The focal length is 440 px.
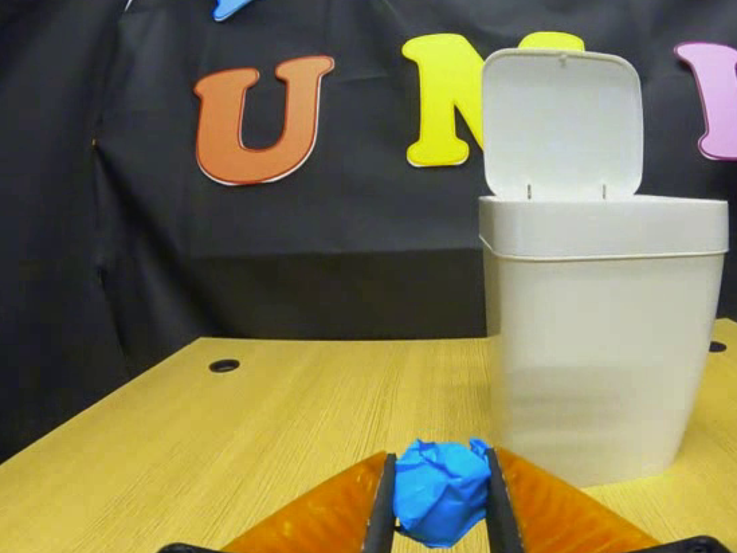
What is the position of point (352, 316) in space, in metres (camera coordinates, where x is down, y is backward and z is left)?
(0.081, -0.772, 0.030)

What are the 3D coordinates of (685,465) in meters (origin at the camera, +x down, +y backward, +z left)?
(0.203, -0.281, -0.285)

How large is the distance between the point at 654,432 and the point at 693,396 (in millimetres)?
46

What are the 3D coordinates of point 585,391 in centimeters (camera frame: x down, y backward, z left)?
(9.3, -26.5, -15.1)

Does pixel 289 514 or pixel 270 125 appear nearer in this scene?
pixel 289 514

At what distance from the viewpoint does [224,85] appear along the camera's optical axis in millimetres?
752

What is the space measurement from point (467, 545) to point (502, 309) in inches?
8.12

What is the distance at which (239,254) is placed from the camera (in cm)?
78.0

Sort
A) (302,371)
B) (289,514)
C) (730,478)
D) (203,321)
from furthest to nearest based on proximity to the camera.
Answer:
(203,321)
(302,371)
(730,478)
(289,514)

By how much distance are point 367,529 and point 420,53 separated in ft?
2.600

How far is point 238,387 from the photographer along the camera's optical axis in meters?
0.590

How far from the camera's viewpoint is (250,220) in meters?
0.769

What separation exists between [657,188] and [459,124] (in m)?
0.384

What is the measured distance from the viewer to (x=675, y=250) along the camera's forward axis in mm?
226

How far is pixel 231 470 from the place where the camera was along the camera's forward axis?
0.378 meters

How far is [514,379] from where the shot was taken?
11.01 inches

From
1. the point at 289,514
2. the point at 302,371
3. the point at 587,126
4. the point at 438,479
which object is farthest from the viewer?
the point at 302,371

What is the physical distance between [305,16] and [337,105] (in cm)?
25.3

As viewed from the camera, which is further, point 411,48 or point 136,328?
point 136,328

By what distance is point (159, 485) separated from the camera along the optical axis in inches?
13.46

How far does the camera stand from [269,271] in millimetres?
778

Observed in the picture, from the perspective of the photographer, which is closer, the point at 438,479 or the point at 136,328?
the point at 438,479

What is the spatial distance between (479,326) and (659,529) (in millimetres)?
540
